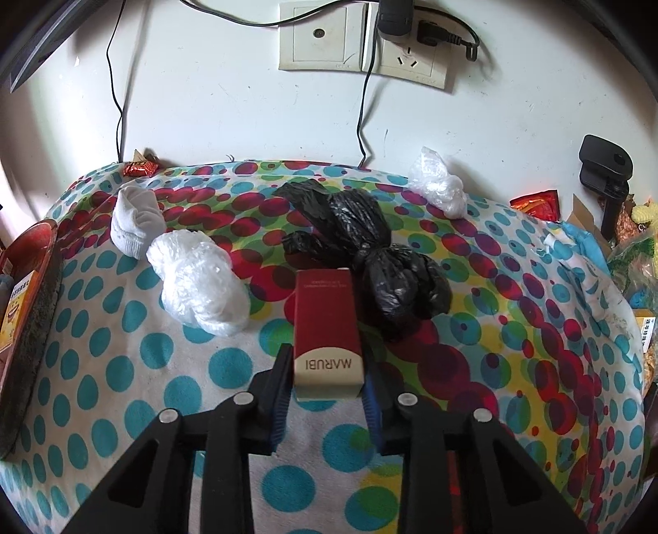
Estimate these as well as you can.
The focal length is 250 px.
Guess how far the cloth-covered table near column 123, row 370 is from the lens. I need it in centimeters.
~11.3 centimeters

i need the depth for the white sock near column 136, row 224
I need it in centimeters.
~13.7 centimeters

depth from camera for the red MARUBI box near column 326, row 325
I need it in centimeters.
~11.0 centimeters

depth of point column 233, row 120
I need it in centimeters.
~24.2 centimeters

